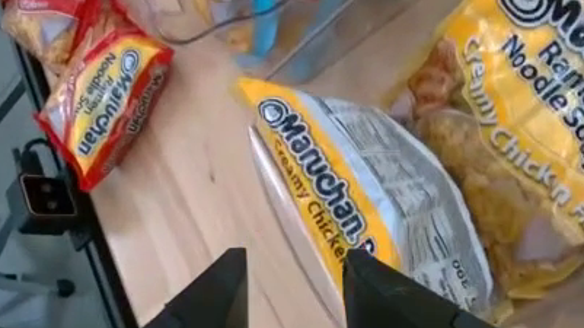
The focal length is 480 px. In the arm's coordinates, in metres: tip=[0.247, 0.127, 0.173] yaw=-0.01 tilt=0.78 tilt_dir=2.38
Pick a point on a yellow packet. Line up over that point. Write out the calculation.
Yellow packet: pixel (361, 210)
Where the gripper would land: (425, 271)
Error right in the image ≈ -0.016 m
Error up in the image ≈ 0.023 m
Image right, in the arm's axes = (cos(yaw), sin(yaw)) = (cos(-0.01), sin(-0.01)) = (1.000, -0.010)
Image up, in the arm's axes = (-sin(yaw), cos(yaw)) = (0.010, 1.000)
Move = error right × image right + error up × image up = -0.016 × (1.000, -0.010) + 0.023 × (0.010, 1.000) = (-0.016, 0.023) m
Target = tip + move = (0.247, 0.127) + (-0.016, 0.023) = (0.231, 0.150) m
Distance to move = √((-0.016)² + 0.023²) = 0.028 m
Lined up already (within 0.02 m)? 0.028 ≥ 0.02, so no
